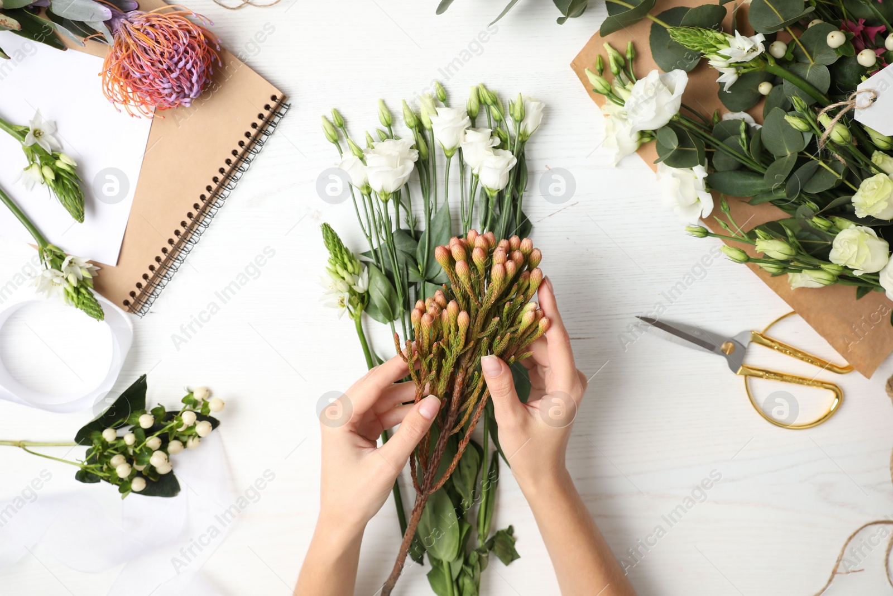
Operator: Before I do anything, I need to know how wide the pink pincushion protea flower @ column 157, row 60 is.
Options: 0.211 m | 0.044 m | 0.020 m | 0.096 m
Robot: 0.096 m
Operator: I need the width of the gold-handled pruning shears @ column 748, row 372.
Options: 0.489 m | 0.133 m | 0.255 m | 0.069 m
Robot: 0.069 m
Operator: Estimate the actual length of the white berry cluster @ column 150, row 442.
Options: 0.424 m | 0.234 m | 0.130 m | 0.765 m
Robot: 0.130 m
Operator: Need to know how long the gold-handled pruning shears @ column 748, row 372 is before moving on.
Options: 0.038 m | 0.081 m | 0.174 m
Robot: 0.174 m
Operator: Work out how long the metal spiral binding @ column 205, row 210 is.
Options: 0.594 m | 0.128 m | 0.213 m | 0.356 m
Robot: 0.213 m
